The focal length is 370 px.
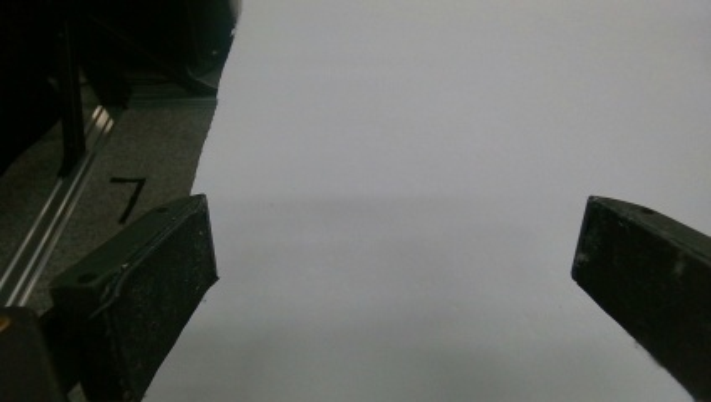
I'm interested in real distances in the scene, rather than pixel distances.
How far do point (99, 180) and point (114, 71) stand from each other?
410 millimetres

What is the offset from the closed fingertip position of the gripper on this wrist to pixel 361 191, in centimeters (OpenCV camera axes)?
(-0.7, -0.7, 9.1)

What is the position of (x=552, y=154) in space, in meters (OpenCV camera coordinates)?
(0.120, -0.028, 0.220)

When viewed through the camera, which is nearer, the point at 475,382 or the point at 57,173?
the point at 475,382

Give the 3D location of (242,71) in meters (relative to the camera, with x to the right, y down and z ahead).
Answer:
(-0.084, -0.097, 0.270)

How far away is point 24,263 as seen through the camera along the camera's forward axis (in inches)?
42.10

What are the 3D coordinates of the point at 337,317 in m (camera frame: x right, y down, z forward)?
(-0.008, 0.052, 0.161)

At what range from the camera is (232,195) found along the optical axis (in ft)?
0.656

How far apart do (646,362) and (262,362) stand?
15.9cm

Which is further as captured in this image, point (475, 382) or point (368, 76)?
point (368, 76)

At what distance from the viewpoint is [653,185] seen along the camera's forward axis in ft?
0.676

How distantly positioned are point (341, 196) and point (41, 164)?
1.578m

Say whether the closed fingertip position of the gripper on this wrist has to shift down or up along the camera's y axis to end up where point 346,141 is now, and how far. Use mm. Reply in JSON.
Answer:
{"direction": "up", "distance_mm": 39}

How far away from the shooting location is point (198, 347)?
0.501 ft

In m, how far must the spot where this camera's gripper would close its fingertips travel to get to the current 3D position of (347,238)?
0.076

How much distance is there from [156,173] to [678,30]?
54.85 inches

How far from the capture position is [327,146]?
0.223 m

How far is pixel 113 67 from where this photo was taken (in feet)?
4.331

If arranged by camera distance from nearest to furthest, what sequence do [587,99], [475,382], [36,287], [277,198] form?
[475,382] → [277,198] → [587,99] → [36,287]

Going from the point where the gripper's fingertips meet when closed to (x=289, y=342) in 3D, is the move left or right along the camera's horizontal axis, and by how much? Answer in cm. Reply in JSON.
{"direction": "left", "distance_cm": 3.8}

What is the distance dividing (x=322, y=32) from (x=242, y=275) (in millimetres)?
223

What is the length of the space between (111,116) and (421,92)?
162.7cm

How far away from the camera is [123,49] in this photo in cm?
124.3

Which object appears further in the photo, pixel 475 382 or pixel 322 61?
pixel 322 61

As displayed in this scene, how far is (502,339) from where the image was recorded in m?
0.156

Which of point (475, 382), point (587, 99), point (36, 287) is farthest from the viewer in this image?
point (36, 287)

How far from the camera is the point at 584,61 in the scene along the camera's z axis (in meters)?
0.285
